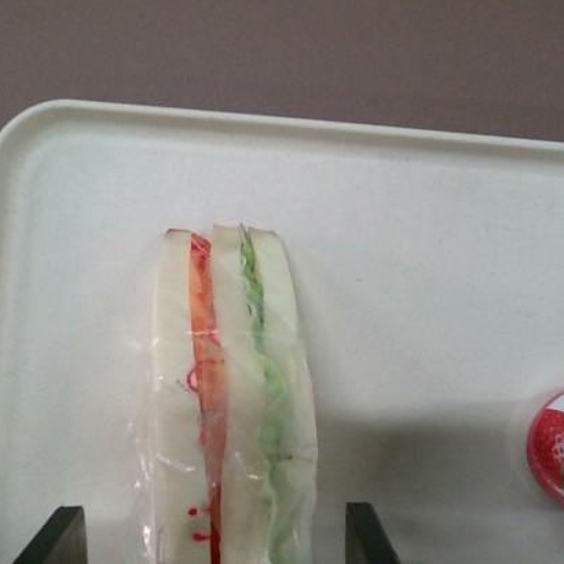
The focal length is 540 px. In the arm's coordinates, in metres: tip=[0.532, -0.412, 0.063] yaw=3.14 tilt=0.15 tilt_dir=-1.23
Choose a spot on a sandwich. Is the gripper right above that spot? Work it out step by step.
Sandwich: pixel (226, 440)
Where the gripper would land: (210, 495)
Offset right in the picture ≈ 0.007 m
Offset up in the picture ≈ 0.022 m
Picture right, in the arm's axes = (cos(yaw), sin(yaw)) = (cos(3.14), sin(3.14)) = (-1.000, 0.002)
Picture up, in the arm's axes = (-sin(yaw), cos(yaw)) = (-0.002, -1.000)
Move = offset right · picture right + offset up · picture up = 0.007 · (-1.000, 0.002) + 0.022 · (-0.002, -1.000) = (-0.007, -0.022) m
New position = tip + move = (0.532, -0.412) + (-0.007, -0.022) = (0.525, -0.434) m
Distance to move = √((-0.007)² + (-0.022)²) = 0.023 m
Lined up (within 0.02 m)? 0.023 ≥ 0.02, so no
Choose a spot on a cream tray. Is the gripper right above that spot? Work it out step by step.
Cream tray: pixel (467, 290)
Where the gripper would land: (210, 495)
Offset right in the picture ≈ 0.097 m
Offset up in the picture ≈ 0.064 m
Picture right, in the arm's axes = (cos(yaw), sin(yaw)) = (cos(3.14), sin(3.14)) = (-1.000, 0.002)
Picture up, in the arm's axes = (-sin(yaw), cos(yaw)) = (-0.002, -1.000)
Move = offset right · picture right + offset up · picture up = 0.097 · (-1.000, 0.002) + 0.064 · (-0.002, -1.000) = (-0.097, -0.064) m
New position = tip + move = (0.532, -0.412) + (-0.097, -0.064) = (0.435, -0.476) m
Distance to move = √((-0.097)² + (-0.064)²) = 0.116 m
Lined up (within 0.02 m)? 0.116 ≥ 0.02, so no
